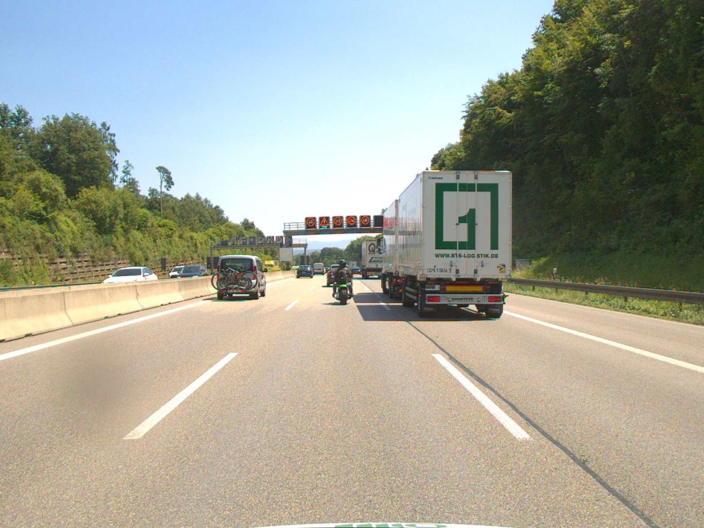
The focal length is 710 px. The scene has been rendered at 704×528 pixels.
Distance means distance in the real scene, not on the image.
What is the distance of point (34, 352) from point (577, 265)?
33.4 m

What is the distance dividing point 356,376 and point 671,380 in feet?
13.9

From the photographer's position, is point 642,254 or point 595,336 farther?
point 642,254

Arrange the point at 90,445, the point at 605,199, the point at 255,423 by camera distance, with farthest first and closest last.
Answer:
1. the point at 605,199
2. the point at 255,423
3. the point at 90,445

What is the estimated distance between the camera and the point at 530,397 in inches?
333

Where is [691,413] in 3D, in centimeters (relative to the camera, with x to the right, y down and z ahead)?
(354, 149, 741)

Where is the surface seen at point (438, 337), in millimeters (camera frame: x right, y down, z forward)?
(1833, 1487, 15177)

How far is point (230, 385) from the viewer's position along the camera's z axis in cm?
889

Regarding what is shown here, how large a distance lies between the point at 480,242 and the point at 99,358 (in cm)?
1119

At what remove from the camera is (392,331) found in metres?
16.4

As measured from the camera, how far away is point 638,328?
56.9 ft

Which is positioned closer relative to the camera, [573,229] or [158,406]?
[158,406]

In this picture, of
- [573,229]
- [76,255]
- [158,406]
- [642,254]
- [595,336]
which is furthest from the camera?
[76,255]

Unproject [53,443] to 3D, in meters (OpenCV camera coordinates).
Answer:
(-2.55, 1.46, 6.08)

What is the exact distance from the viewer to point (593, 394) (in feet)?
28.0

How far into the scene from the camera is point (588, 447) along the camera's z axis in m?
6.01

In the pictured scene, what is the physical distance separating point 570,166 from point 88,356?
5794cm

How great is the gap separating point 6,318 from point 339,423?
9.74 metres

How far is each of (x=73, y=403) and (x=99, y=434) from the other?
171 cm

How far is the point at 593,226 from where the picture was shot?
48264 mm

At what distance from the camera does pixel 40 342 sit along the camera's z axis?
44.9 feet

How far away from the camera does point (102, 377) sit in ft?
31.3

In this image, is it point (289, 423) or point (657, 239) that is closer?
point (289, 423)
